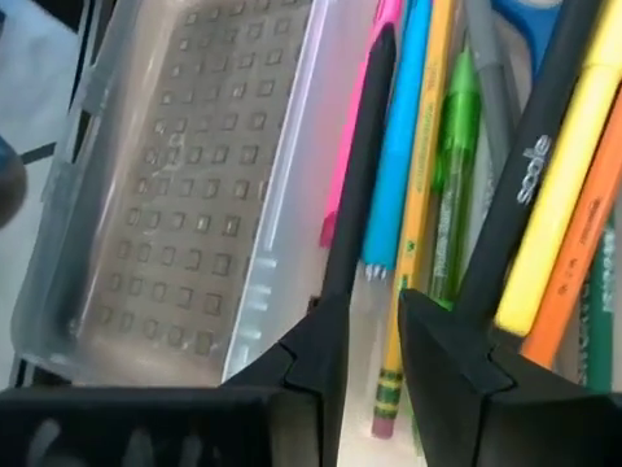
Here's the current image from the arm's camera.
Relative to where the hand is now, is the green pen at pixel (x=461, y=101) left or right?

right

How far must the end effector move forward until its tips are level with the green pen at pixel (x=461, y=101), in inches?

1.7 inches

Shift the hand to face the slim matte black pen at pixel (x=537, y=131): how much over and up or down, in inches?

1.7 inches to the right; 1.7 inches up

Looking at this wrist-camera photo, should the end effector go up or down to be pointed right at the green pen at pixel (x=461, y=101)?

up

Along the approach direction, how far must the gripper still advance to reach the slim matte black pen at pixel (x=537, y=131), in inches?

0.8 inches

